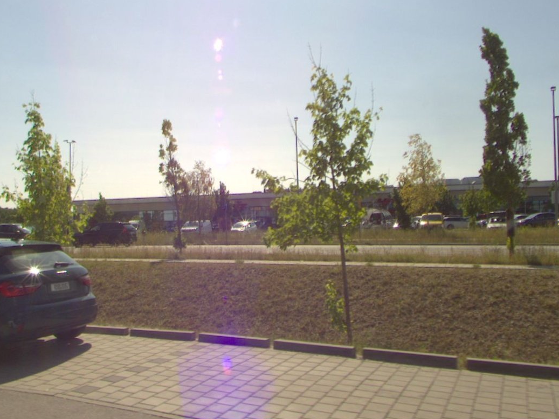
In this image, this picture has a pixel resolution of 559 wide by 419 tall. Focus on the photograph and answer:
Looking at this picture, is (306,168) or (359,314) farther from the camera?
(359,314)

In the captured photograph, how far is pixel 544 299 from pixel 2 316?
36.7ft

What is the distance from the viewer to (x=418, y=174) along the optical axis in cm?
3839

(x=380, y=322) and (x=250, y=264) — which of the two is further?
(x=250, y=264)

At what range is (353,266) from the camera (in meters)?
15.4

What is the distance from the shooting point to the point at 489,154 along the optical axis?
17695 millimetres

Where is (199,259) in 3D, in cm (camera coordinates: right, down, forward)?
(-304, 184, 1972)

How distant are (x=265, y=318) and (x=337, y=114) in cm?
549

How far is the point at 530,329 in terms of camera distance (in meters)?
11.7

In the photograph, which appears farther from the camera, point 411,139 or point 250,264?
point 411,139

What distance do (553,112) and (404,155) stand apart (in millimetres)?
11627

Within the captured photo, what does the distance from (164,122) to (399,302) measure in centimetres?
1325

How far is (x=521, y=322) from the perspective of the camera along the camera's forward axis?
11894mm

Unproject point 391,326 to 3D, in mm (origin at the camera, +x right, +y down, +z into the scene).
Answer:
(2550, 2596, 12510)

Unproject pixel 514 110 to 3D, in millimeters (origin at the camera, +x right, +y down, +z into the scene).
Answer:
(7227, -2944, 17497)

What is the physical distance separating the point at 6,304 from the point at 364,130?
7150mm

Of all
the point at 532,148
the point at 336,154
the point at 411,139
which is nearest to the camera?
the point at 336,154

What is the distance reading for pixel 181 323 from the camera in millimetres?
13750

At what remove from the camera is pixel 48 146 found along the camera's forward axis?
1365cm

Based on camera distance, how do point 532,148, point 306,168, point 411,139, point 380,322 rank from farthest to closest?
1. point 411,139
2. point 532,148
3. point 380,322
4. point 306,168

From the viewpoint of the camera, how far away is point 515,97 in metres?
17.9

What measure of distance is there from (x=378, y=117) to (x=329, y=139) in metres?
0.99

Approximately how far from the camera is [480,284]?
13286 mm
